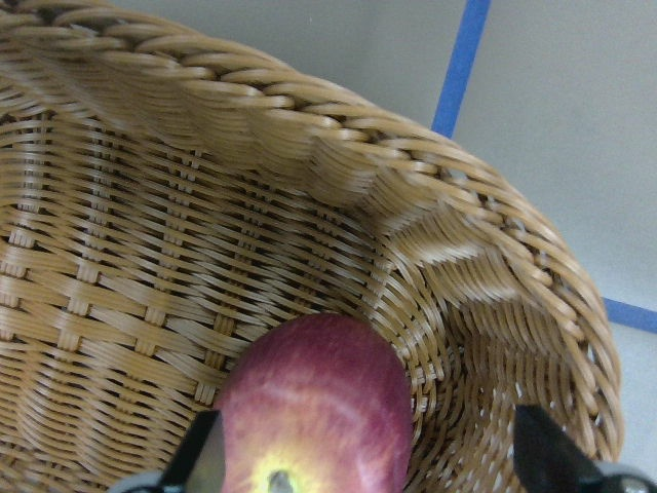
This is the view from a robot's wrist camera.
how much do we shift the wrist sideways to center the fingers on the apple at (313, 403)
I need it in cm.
Left by 1.8 cm.
